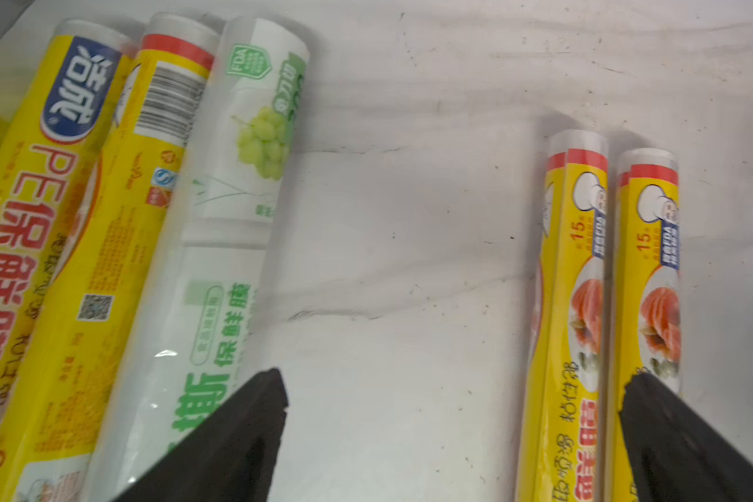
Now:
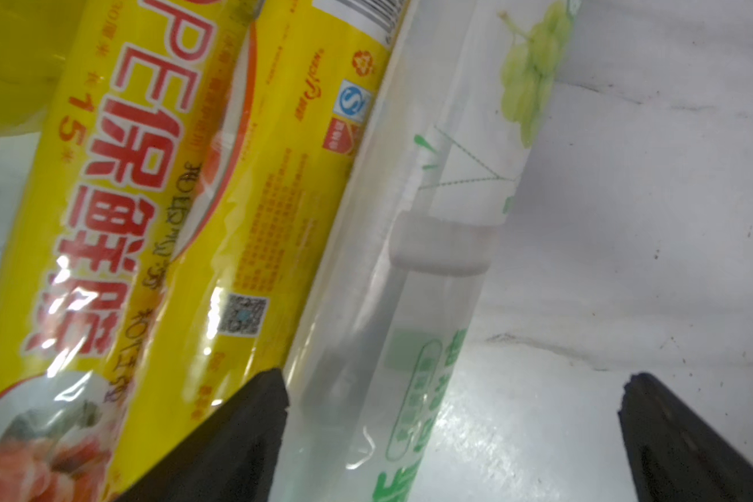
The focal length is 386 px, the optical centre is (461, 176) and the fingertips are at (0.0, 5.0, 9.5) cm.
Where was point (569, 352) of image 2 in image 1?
[349, 312]
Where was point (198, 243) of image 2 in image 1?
[65, 271]
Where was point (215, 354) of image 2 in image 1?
[76, 334]
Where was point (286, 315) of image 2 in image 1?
[127, 307]
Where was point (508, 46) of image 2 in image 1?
[238, 130]
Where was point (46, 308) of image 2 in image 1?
out of view
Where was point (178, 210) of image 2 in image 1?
[52, 264]
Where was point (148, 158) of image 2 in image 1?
[32, 231]
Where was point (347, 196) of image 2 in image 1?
[163, 227]
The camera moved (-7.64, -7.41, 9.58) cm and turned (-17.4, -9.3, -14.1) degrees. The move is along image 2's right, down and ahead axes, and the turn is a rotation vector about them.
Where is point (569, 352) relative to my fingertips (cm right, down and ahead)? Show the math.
Match in image 1: (349, 312)
Lens distortion: small
Corrected for the turn = (349, 312) rotated by (17.4, 9.3, 14.1) degrees = (405, 167)
Disparity in y = 167 - 352 = -185 px
Pixels from centre = 167 - 176 = -9 px
Depth = (focal length × move down - pixels from centre × move ahead) / disparity = (386 × (-7.41) - (-9) × 9.58) / (-185) = (-2860.26 - (-86.22)) / (-185) = -2774.04 / (-185) = 15.0 cm
Right of the camera ≈ 4.2 cm
Down from the camera ≈ 6.4 cm
Offset = (right, down, depth) - fingertips = (4.2, 6.4, 15.0) - (0.0, 5.0, 9.5) = (4.2, 1.4, 5.5) cm
Between the fingers? no
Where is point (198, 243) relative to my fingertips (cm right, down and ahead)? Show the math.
Match in image 1: (65, 271)
Lens distortion: small
Corrected for the turn = (65, 271) rotated by (17.4, 9.3, 14.1) degrees = (177, 69)
Disparity in y = 69 - 243 = -174 px
Pixels from centre = 69 - 176 = -107 px
Depth = (focal length × move down - pixels from centre × move ahead) / disparity = (386 × (-7.41) - (-107) × 9.58) / (-174) = (-2860.26 - (-1025.06)) / (-174) = -1835.2 / (-174) = 10.5 cm
Right of the camera = (x - centre x) × depth / focal length = (198 - 461) × 10.5 / 386 = -7.2 cm
Down from the camera = (y - centre y) × depth / focal length = (243 - 176) × 10.5 / 386 = 1.8 cm
Offset = (right, down, depth) - fingertips = (-7.2, 1.8, 10.5) - (0.0, 5.0, 9.5) = (-7.2, -3.2, 1.0) cm
Between the fingers? no
